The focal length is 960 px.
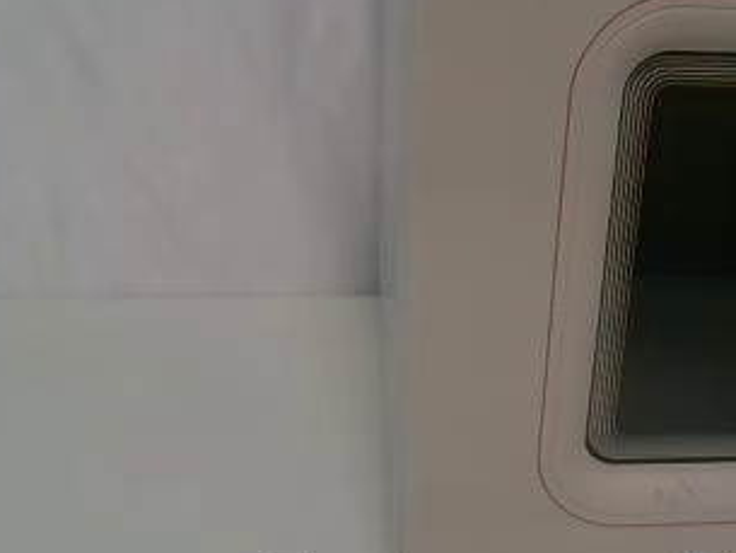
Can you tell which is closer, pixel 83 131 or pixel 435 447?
pixel 435 447

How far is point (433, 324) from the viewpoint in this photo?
0.262m

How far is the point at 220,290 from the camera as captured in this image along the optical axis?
58.8cm

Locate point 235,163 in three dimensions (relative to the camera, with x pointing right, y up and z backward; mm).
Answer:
(-75, 65, -556)

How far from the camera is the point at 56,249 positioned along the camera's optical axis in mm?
573

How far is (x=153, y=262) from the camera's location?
57.9cm

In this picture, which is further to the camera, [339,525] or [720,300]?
[339,525]

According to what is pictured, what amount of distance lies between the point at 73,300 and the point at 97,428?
0.143 meters

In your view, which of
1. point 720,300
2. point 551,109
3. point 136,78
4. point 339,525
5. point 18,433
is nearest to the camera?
point 551,109

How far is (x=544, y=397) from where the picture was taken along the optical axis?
0.273 meters

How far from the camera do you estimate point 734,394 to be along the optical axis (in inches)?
11.00

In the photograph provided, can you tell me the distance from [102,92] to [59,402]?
0.172 metres

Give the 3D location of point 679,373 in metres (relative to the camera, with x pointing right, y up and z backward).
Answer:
(0.091, -0.028, -0.275)

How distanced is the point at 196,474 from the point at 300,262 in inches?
7.48

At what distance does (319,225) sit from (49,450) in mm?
208

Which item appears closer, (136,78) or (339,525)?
(339,525)

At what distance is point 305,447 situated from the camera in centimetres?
44.4

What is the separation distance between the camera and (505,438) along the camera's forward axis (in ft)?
0.914

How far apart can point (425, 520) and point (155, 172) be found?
0.326 m

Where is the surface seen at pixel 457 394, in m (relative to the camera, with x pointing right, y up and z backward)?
(0.026, -0.033, -0.272)

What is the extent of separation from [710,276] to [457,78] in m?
0.093

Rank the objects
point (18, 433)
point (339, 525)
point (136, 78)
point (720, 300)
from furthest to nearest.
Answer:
point (136, 78) → point (18, 433) → point (339, 525) → point (720, 300)

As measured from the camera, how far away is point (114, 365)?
50.7 cm
